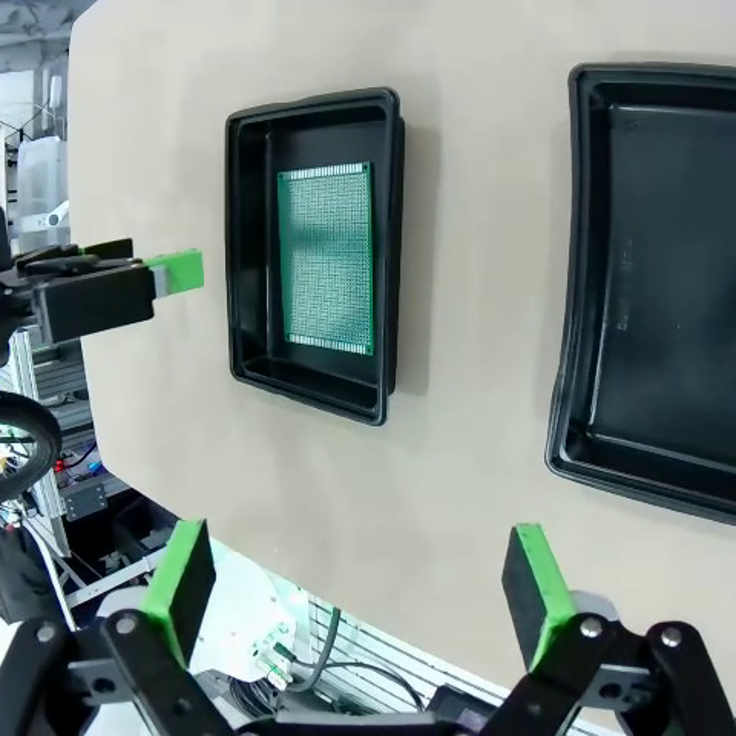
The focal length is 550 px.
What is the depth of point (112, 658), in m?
0.09
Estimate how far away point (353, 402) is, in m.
0.33
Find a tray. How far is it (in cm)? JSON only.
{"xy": [696, 405], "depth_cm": 22.5}
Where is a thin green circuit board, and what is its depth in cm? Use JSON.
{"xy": [325, 200], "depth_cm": 34.0}
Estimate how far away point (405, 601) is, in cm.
38.2
